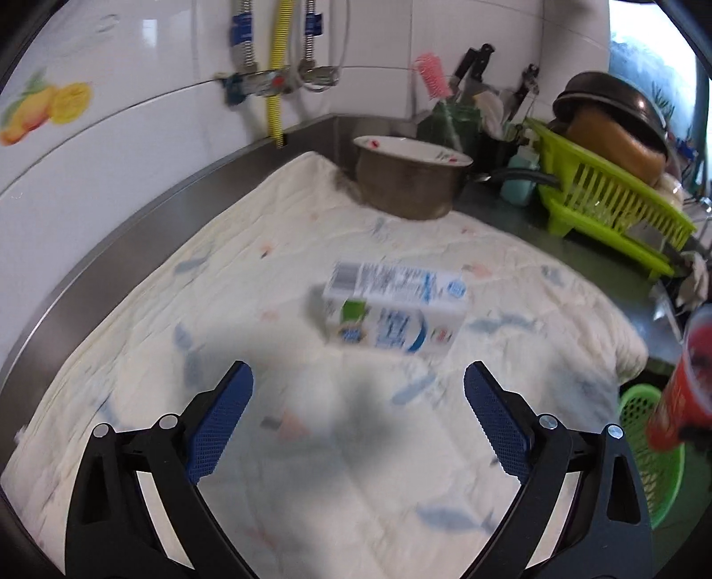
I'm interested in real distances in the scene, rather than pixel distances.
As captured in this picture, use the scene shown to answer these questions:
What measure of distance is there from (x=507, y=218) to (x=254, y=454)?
504 millimetres

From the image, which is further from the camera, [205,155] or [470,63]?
[470,63]

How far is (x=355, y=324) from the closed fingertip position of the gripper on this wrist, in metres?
0.084

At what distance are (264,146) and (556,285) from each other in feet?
1.459

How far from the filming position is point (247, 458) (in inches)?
6.45

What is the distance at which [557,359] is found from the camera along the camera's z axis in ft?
0.731

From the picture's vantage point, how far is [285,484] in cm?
15.3

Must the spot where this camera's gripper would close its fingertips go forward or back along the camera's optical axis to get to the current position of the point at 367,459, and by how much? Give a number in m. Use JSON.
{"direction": "forward", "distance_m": 0.040}

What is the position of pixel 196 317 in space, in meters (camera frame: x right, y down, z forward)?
(-0.171, 0.031, 0.252)

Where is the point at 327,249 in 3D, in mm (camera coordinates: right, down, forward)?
(-38, -48, 338)

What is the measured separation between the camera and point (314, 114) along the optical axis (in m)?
0.444

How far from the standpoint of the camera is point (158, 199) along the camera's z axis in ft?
0.719

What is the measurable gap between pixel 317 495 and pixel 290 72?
501mm

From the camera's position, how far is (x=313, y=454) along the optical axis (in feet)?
0.563

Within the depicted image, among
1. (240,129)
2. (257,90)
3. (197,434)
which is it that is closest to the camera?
(197,434)

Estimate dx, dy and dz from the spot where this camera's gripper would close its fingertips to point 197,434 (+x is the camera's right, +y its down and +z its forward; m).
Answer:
(-0.047, 0.009, -0.068)

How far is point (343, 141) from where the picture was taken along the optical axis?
1.667 feet

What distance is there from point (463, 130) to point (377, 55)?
0.751ft

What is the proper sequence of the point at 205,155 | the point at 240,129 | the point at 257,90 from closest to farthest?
the point at 257,90 < the point at 205,155 < the point at 240,129

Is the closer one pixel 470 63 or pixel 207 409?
pixel 207 409

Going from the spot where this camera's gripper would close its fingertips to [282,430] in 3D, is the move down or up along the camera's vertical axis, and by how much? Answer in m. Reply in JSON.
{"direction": "down", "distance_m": 0.073}

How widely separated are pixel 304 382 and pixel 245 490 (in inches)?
4.06

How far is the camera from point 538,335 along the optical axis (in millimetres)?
246

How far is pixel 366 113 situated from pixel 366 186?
0.711ft

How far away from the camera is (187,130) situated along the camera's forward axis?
22.5 cm

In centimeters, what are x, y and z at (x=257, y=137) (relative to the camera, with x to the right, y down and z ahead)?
(-14.7, -21.8, 33.6)

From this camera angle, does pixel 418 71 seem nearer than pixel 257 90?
No
